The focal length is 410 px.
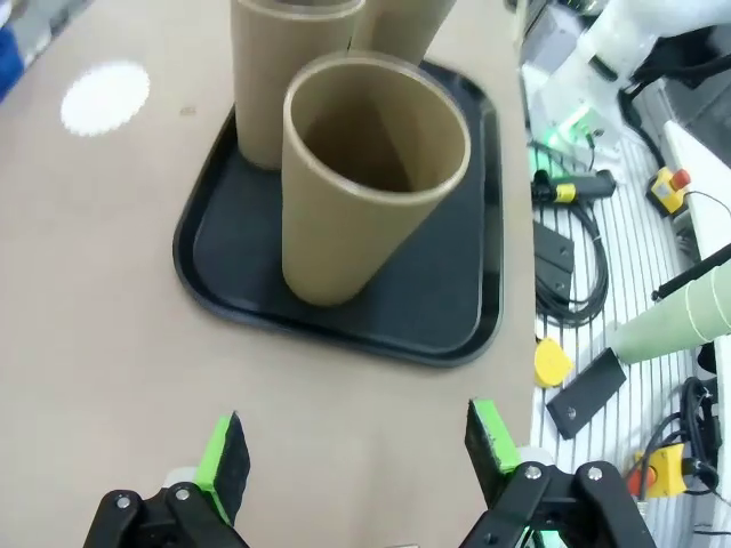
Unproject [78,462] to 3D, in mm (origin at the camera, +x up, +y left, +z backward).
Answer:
(-128, 197, -219)

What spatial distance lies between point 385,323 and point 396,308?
0.052 ft

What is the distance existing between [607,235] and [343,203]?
2.117 ft

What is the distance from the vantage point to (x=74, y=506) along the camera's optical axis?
8.09 inches

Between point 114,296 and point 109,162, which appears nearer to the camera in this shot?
point 114,296

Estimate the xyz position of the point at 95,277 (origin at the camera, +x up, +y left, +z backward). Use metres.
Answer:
(0.000, 0.203, -0.271)

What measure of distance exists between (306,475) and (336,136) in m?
0.220

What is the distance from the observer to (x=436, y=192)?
17.1cm

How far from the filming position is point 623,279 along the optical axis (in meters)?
0.611

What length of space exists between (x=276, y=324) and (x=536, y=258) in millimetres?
405

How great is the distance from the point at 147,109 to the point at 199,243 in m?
0.161

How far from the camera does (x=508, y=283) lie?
35.9 cm

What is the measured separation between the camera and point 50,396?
0.230 meters

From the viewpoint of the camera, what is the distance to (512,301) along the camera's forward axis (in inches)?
13.87

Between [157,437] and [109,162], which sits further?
[109,162]

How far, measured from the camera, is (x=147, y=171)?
12.33 inches

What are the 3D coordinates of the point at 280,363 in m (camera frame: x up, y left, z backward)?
(-0.060, 0.058, -0.286)

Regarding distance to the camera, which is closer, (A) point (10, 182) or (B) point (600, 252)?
(A) point (10, 182)

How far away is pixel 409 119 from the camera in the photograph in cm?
21.2

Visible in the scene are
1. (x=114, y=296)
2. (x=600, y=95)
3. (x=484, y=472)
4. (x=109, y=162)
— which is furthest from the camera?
(x=600, y=95)

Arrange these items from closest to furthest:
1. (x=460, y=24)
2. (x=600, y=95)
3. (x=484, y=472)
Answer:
(x=484, y=472) < (x=460, y=24) < (x=600, y=95)

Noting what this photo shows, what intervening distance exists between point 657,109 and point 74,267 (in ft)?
11.641

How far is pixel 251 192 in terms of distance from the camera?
0.328 meters
